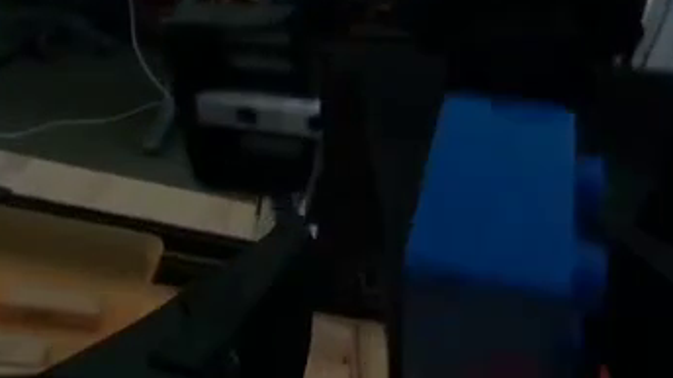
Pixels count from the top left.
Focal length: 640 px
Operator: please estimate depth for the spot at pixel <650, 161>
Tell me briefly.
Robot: 0.13 metres or so.
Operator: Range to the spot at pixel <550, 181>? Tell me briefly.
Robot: About 0.08 metres from the camera.
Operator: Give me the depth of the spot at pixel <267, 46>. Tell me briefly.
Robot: 0.17 metres from the camera.
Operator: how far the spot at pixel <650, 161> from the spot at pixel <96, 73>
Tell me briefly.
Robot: Estimated: 3.49 metres.
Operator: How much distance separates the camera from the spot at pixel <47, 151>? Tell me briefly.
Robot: It's about 2.51 metres away.
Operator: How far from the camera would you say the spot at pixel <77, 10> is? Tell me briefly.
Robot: 3.56 metres or so.
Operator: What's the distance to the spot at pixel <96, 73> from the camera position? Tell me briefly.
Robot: That's 3.32 metres.
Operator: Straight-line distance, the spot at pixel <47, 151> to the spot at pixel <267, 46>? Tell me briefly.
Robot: The distance is about 2.57 metres.
